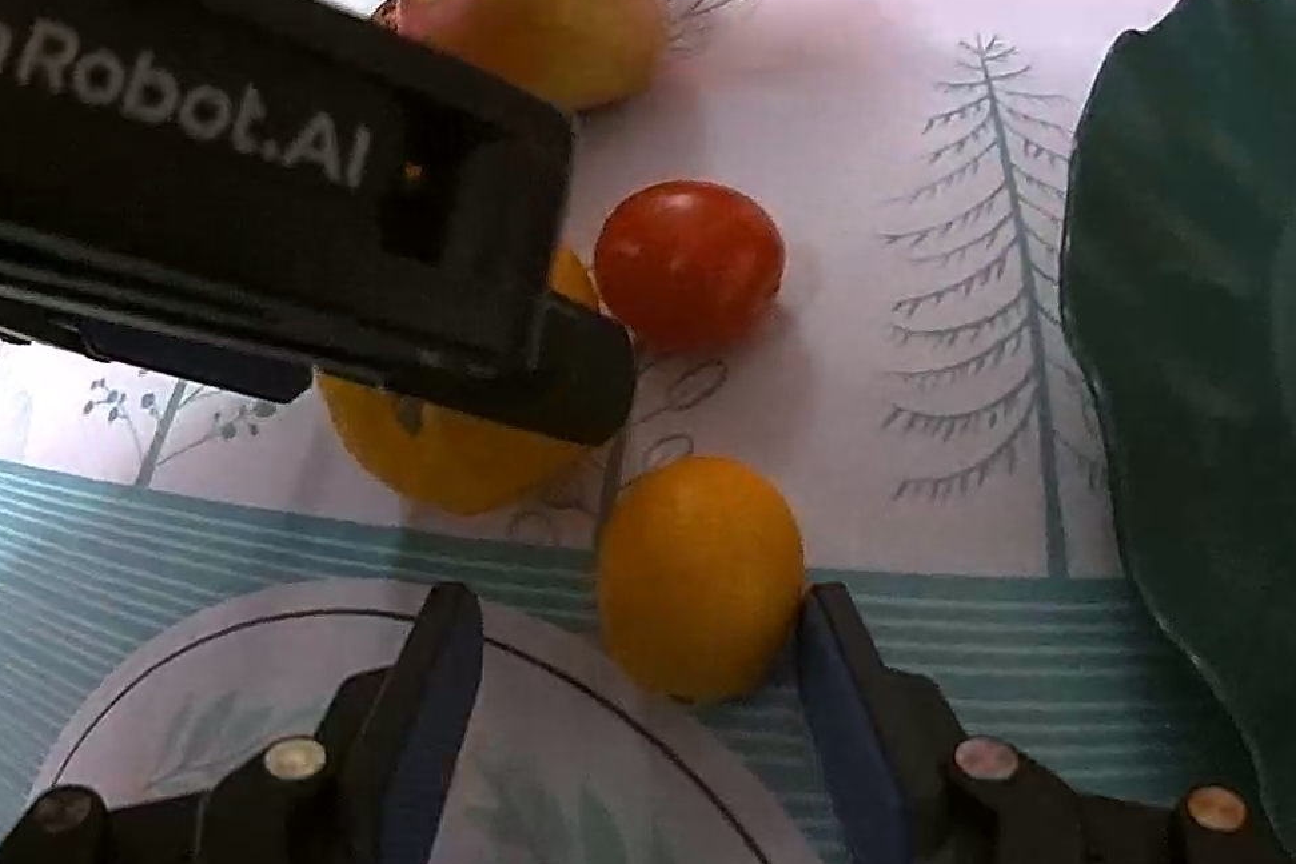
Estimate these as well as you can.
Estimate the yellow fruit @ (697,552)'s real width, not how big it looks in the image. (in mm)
30 mm
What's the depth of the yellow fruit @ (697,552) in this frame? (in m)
0.111 m
